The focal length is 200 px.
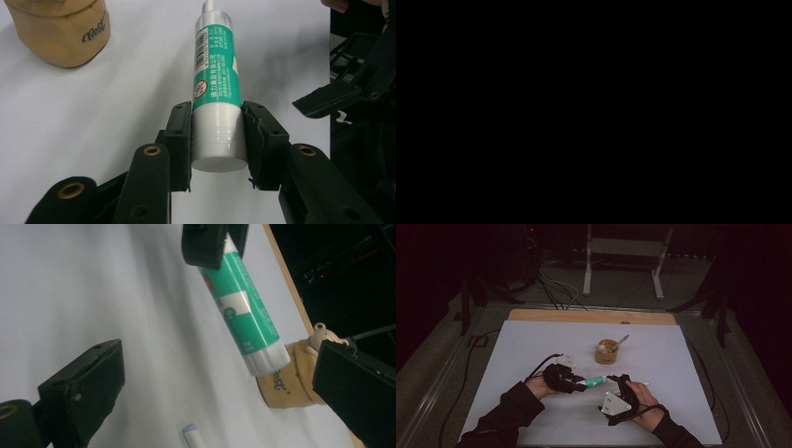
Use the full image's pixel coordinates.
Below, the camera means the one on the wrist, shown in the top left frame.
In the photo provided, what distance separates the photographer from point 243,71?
257 millimetres

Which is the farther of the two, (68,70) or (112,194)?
(68,70)

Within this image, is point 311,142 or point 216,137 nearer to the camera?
point 216,137

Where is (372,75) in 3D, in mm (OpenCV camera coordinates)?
(118, -25, 137)

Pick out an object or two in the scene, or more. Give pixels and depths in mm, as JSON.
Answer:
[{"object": "glue stick", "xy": [217, 88], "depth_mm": 85}]

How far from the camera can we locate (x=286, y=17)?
0.334m

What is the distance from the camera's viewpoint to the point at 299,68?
283 millimetres

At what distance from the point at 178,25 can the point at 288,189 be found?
0.256m

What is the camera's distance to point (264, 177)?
0.073 metres

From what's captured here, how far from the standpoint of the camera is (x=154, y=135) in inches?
7.67

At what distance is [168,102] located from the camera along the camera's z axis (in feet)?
0.704

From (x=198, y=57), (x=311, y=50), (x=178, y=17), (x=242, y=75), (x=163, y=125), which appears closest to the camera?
(x=198, y=57)

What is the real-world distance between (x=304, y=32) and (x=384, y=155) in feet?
0.676

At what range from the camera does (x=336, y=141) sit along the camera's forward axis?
0.287 meters

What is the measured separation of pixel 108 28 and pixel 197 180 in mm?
186

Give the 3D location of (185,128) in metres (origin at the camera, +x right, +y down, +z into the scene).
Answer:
(-0.004, 0.006, 0.072)

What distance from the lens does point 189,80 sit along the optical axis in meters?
0.233

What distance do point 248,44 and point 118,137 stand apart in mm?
211
